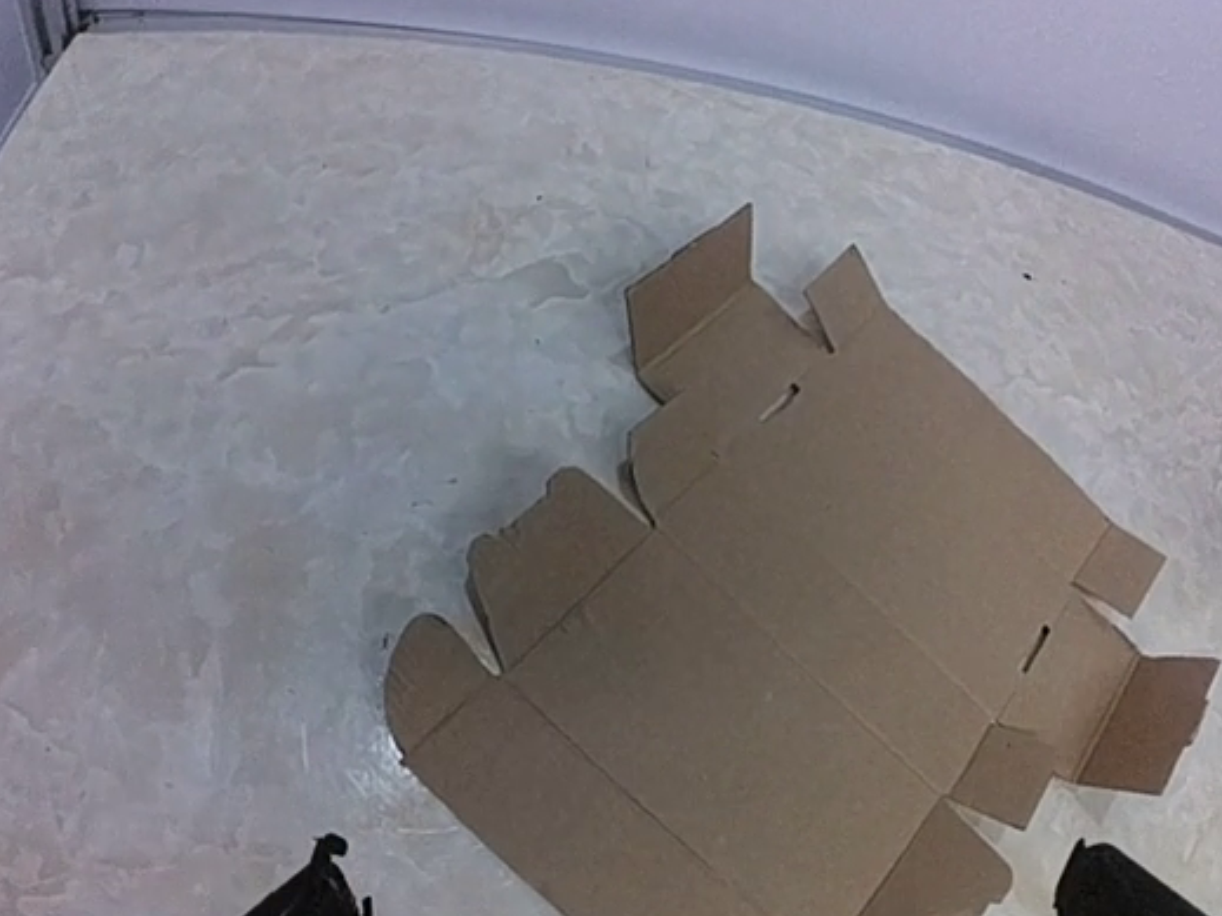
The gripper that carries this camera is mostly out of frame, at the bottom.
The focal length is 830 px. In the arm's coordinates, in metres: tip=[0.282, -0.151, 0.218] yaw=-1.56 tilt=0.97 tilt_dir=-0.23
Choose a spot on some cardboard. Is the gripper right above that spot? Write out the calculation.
Cardboard: pixel (756, 695)
Where the gripper would land: (514, 896)
Gap right in the picture ≈ 0.096 m
Gap up in the picture ≈ 0.083 m
Picture right, in the arm's axes = (cos(yaw), sin(yaw)) = (cos(-1.56), sin(-1.56)) = (0.011, -1.000)
Picture up, in the arm's axes = (-sin(yaw), cos(yaw)) = (1.000, 0.011)
Move = gap right * picture right + gap up * picture up = 0.096 * (0.011, -1.000) + 0.083 * (1.000, 0.011) = (0.084, -0.095) m
Goal = tip + move = (0.282, -0.151) + (0.084, -0.095) = (0.366, -0.246) m
Length of the move = sqrt(0.084^2 + (-0.095)^2) = 0.127 m
Lined up (within 0.02 m)? 0.127 >= 0.02, so no
